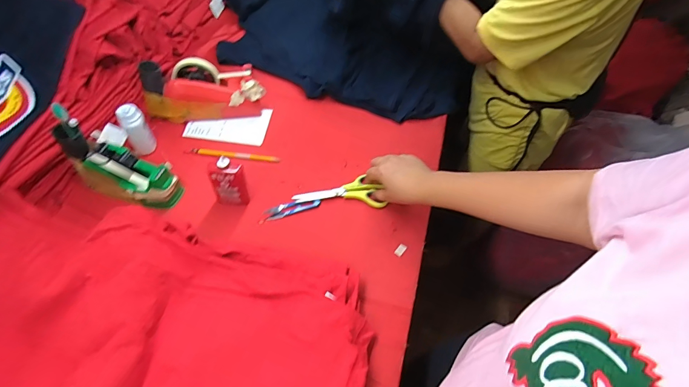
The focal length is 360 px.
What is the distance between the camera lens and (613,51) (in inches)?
29.91

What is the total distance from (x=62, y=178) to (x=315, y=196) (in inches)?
18.16

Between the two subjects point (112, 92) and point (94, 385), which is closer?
point (94, 385)

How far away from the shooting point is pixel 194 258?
0.53m

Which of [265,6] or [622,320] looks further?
[265,6]

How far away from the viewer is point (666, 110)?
50.46 inches

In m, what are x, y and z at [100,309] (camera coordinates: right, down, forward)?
(-0.316, 0.151, 0.468)

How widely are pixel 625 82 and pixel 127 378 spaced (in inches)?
58.55

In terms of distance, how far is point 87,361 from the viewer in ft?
1.43

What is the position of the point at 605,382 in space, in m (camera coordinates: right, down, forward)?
(0.143, 0.103, 0.197)

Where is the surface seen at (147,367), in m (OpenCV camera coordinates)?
(-0.249, 0.220, 0.454)

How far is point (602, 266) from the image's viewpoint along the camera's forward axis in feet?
0.83

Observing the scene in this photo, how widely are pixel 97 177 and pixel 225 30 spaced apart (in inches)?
21.87

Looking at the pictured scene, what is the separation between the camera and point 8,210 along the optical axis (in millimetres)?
534

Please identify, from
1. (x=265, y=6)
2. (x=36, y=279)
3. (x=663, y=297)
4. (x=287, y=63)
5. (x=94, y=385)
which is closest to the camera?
(x=663, y=297)

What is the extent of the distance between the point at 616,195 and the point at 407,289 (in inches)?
13.77

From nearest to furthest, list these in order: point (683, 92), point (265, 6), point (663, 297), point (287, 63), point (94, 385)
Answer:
point (663, 297), point (94, 385), point (287, 63), point (265, 6), point (683, 92)

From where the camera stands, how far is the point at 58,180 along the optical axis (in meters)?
0.65

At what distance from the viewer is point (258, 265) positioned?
57.2 centimetres

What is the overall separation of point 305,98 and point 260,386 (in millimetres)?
612

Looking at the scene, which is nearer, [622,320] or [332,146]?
[622,320]

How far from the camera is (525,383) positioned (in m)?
0.24

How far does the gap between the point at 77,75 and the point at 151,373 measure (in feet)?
1.84
